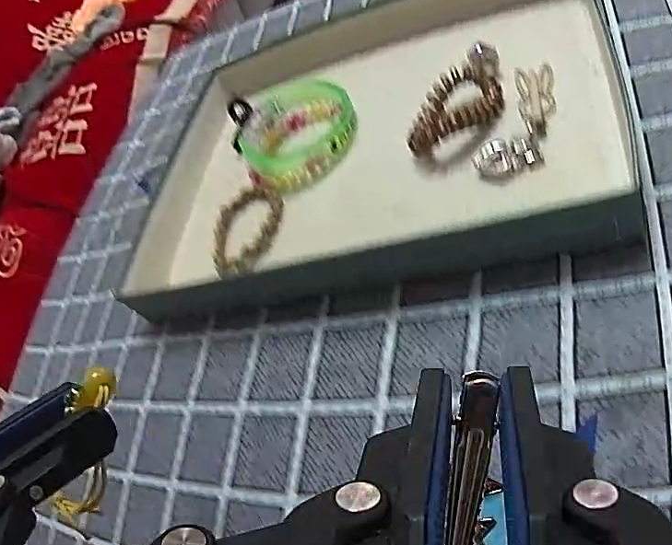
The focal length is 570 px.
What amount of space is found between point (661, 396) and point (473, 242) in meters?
0.095

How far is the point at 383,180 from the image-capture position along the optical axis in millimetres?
299

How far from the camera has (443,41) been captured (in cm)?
34.5

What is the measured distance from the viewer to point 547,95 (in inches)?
10.72

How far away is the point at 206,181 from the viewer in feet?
1.313

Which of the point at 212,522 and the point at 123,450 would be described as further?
the point at 123,450

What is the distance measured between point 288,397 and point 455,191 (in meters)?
0.127

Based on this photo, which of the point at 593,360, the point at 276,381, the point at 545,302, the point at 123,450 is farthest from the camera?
the point at 123,450

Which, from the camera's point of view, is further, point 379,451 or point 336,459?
point 336,459

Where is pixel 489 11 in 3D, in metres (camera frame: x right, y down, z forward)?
(0.096, -0.173, 0.337)

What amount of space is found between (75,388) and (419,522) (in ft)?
0.535

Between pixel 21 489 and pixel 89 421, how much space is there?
3.6 cm

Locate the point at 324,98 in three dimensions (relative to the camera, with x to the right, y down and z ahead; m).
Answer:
(-0.010, -0.111, 0.354)

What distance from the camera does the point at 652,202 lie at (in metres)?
0.212

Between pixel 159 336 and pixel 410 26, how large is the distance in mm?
261

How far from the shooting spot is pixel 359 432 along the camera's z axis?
0.764 ft

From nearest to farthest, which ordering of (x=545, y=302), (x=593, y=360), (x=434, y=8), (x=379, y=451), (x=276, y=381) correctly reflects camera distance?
(x=379, y=451) < (x=593, y=360) < (x=545, y=302) < (x=276, y=381) < (x=434, y=8)

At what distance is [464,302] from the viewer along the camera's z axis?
9.38 inches

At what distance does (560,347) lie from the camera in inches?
7.98

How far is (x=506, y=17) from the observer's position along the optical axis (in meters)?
0.327

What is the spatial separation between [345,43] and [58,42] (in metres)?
1.474

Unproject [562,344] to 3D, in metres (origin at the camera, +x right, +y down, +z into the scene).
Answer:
(0.086, 0.029, 0.203)

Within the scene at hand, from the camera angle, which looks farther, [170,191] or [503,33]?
[170,191]
